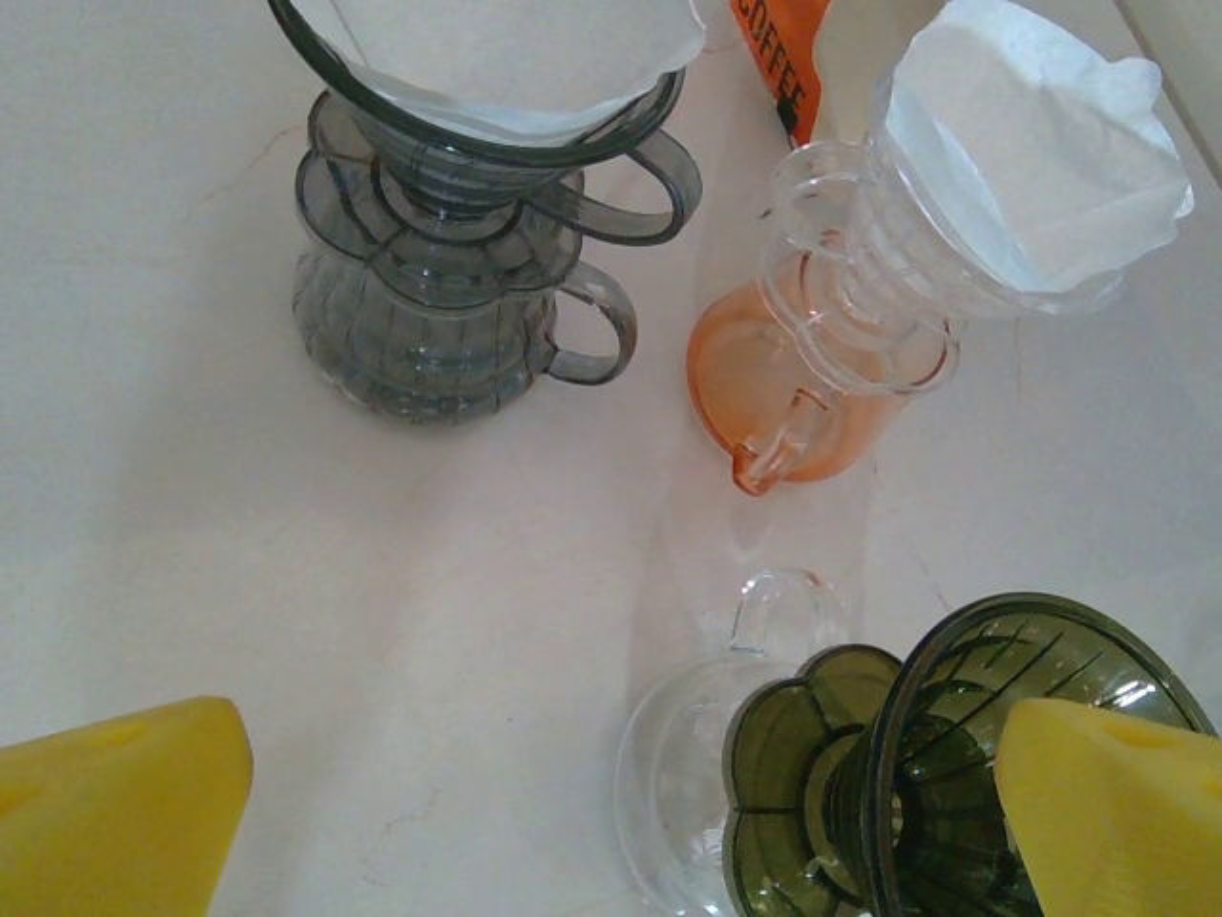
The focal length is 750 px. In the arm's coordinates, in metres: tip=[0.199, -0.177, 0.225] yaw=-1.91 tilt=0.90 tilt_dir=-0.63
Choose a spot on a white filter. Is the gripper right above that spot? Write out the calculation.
White filter: at (506, 48)
Going straight down, the gripper lands at: (429, 762)
Error right in the picture ≈ -0.017 m, ignoring height (the point only appears right of the landing spot because of the viewpoint)
Error up in the picture ≈ 0.145 m
Picture right, in the arm's axes = (cos(yaw), sin(yaw)) = (cos(-1.91), sin(-1.91)) = (-0.333, -0.943)
Picture up, in the arm's axes = (-sin(yaw), cos(yaw)) = (0.943, -0.333)
Move = error right × picture right + error up × picture up = -0.017 × (-0.333, -0.943) + 0.145 × (0.943, -0.333) = (0.142, -0.032) m
New position = tip + move = (0.199, -0.177) + (0.142, -0.032) = (0.341, -0.209) m
Distance to move = √(0.142² + (-0.032)²) = 0.146 m
Lined up (within 0.02 m)? 0.146 ≥ 0.02, so no
